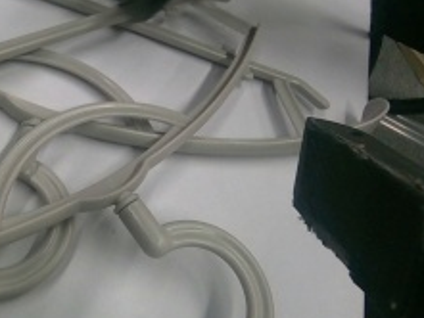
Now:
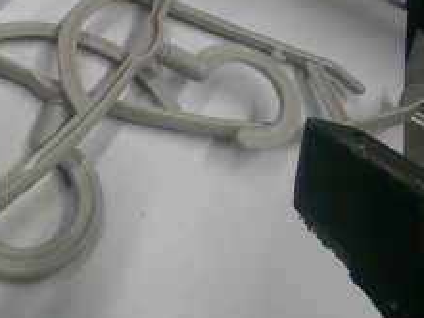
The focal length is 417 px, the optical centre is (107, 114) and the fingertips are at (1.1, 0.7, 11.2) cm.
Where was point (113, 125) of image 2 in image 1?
[88, 145]
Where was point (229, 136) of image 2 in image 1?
[196, 152]
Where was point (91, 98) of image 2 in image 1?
[65, 118]
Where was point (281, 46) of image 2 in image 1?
[248, 64]
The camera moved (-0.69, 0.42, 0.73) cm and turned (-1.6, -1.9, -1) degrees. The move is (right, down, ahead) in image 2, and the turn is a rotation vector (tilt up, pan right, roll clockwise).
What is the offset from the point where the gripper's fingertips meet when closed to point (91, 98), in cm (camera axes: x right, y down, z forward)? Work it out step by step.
In image 1: (65, 118)
Lens distortion: small
With the camera's turn undone = (65, 118) rotated by (1.6, 1.9, 1) degrees = (79, 106)
Shift in x = 79 - 91 = -12 px
Pixels from centre = 79 - 107 = -28 px
Depth = (focal length * move right - pixels from centre * move ahead) / shift = (417 * (-0.69) - (-28) * 0.73) / (-12) = (-287.73 - (-20.44)) / (-12) = -267.29 / (-12) = 22.3 cm
Right of the camera = (x - centre x) * depth / focal length = (91 - 107) * 22.3 / 417 = -0.9 cm
Down from the camera = (y - centre y) * depth / focal length = (98 - 114) * 22.3 / 417 = -0.9 cm
Offset = (right, down, depth) - fingertips = (-0.9, -0.9, 22.3) - (1.1, 0.7, 11.2) = (-2.0, -1.6, 11.1) cm
Between the fingers? no
